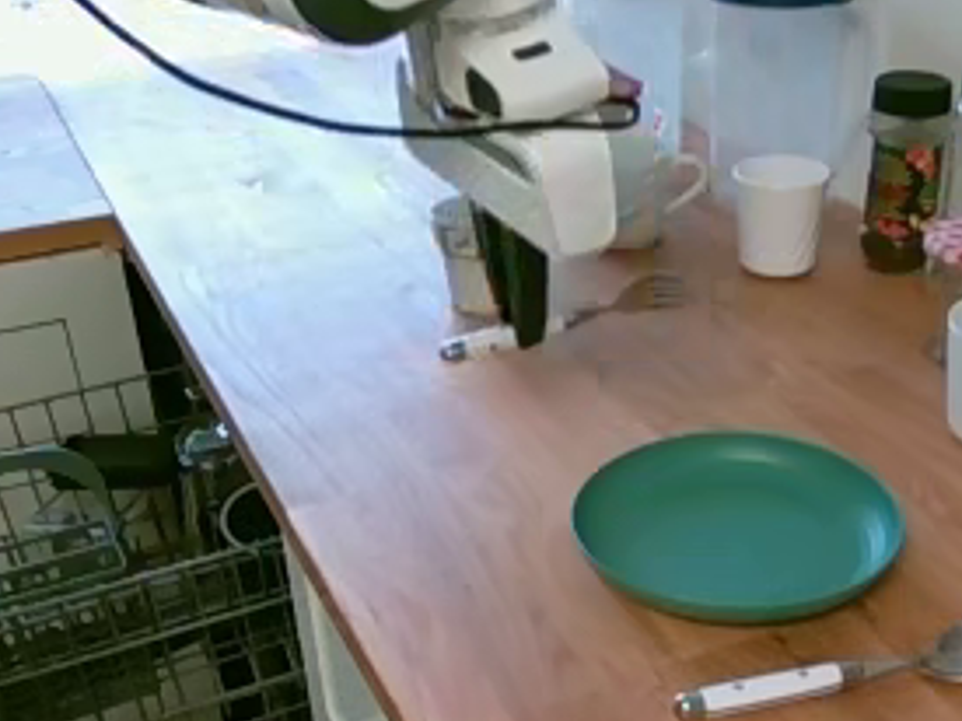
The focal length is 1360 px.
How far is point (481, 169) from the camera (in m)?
0.787
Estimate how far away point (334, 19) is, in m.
0.639
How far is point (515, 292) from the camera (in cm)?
83.5
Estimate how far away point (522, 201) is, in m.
0.755
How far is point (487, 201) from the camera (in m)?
0.796
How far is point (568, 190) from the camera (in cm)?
72.4
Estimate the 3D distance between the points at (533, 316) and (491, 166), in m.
0.112
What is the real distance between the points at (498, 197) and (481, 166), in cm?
2.2
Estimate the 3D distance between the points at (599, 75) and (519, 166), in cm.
6.8
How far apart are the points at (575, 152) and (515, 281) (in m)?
0.127
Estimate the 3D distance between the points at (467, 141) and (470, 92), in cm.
7.7
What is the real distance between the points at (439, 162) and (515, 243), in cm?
8.0
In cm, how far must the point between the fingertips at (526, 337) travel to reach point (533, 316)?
2.5
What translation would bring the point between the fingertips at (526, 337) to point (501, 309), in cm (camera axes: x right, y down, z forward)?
-1.4, -1.6, -1.4
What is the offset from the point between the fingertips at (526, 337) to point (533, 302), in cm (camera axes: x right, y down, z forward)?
0.7, -1.8, -3.0
